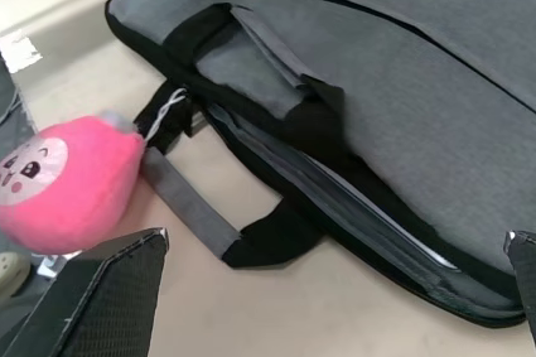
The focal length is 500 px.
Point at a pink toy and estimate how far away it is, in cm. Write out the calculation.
Location: (59, 192)
Edges: (4, 232), (140, 138)
Span in pixels = sqrt((140 - 4)^2 + (232 - 138)^2) = 165 px
Real span: about 8.9 cm
Distance from the camera = focal length * real span / span in pixels = 500 * 8.9 / 165 = 27.0 cm
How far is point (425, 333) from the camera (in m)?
0.231
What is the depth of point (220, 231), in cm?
27.9
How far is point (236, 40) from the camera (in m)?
0.314
